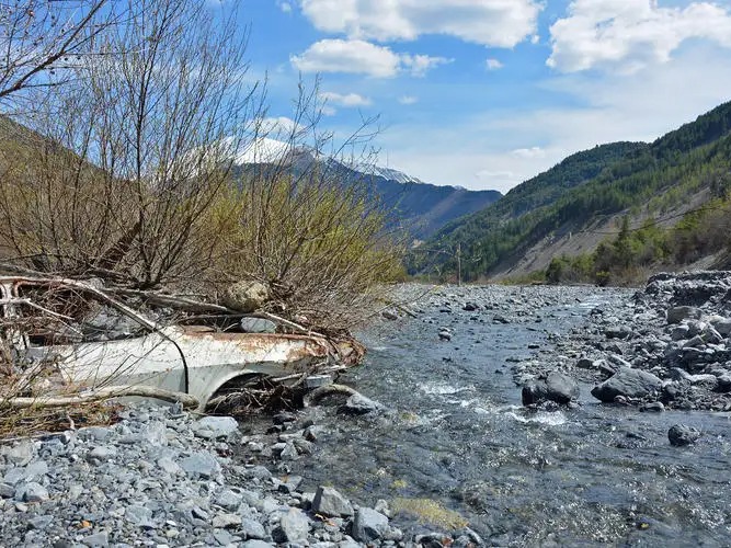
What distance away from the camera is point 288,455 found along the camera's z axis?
16.9 feet

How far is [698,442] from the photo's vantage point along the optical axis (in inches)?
217

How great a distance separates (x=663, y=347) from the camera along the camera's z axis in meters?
9.61

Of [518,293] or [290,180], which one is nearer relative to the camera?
[290,180]

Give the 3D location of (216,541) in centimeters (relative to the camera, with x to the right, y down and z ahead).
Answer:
(-77, 139, 296)

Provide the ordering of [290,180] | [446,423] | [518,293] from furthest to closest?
[518,293] > [290,180] > [446,423]

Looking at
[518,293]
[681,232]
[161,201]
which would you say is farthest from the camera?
[681,232]

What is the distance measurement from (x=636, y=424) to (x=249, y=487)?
4.20 metres

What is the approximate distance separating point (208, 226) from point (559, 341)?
786 cm

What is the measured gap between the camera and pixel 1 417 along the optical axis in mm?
3970

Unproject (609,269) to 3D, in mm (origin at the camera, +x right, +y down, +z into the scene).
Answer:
(23870, -478, 56705)

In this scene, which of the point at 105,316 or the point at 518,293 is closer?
the point at 105,316

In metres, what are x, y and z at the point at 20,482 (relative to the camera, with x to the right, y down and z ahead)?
(-1.94, 1.17, 3.17)

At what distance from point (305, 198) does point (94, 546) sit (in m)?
7.01

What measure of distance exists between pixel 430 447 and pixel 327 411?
1543 millimetres

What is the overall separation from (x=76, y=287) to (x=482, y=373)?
6.12 m

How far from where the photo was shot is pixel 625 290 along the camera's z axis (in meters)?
36.0

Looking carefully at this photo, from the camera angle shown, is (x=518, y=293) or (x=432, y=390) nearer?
(x=432, y=390)

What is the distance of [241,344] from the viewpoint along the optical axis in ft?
21.3

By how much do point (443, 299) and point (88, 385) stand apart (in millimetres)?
19675

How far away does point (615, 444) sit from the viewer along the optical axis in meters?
5.52

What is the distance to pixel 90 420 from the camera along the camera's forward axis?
4684 mm

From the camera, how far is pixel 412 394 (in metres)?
7.68
